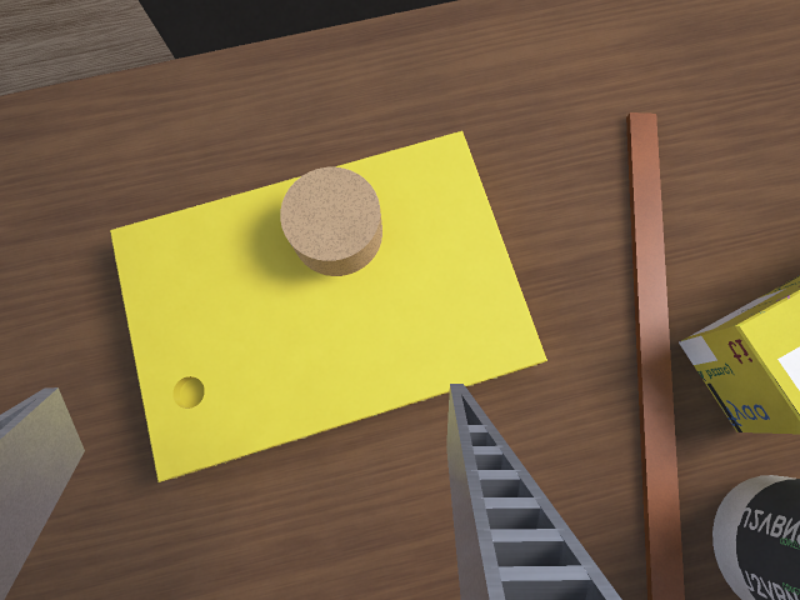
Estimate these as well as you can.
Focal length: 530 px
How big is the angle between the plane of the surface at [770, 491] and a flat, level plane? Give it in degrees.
about 90 degrees

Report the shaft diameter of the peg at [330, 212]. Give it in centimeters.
about 3.7 cm

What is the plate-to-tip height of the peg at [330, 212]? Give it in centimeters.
about 2.1 cm

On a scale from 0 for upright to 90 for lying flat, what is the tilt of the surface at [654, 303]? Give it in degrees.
about 90 degrees

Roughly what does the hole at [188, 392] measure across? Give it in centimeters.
about 1.2 cm

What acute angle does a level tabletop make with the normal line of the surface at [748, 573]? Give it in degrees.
about 0 degrees

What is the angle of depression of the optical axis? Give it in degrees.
about 77 degrees

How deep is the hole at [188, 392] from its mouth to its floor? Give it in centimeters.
about 0.6 cm

